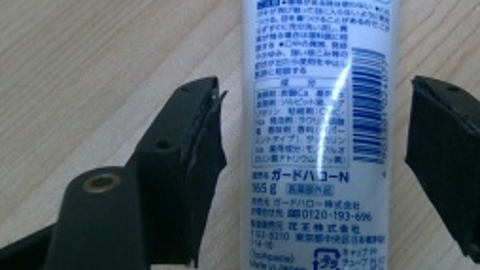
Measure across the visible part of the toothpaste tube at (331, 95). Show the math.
Real span ≈ 4.2 cm
Edges: (244, 95), (390, 95)
Span in the image = 390 - 244 = 146 px
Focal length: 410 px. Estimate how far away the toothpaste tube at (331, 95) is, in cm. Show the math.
Depth = focal length * real span / span in the image = 410 * 4.2 / 146 = 11.8 cm
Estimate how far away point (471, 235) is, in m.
0.074
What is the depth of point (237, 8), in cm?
14.7
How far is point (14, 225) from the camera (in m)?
0.138
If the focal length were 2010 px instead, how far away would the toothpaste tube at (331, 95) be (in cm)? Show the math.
Depth = focal length * real span / span in the image = 2010 * 4.2 / 146 = 57.8 cm
